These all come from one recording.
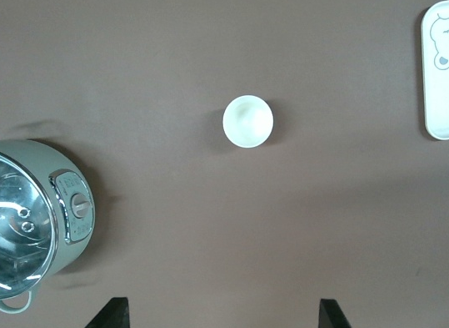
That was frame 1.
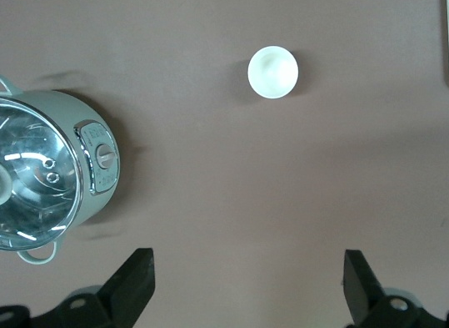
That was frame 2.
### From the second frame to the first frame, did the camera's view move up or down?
Up.

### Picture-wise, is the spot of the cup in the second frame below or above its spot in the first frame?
Above.

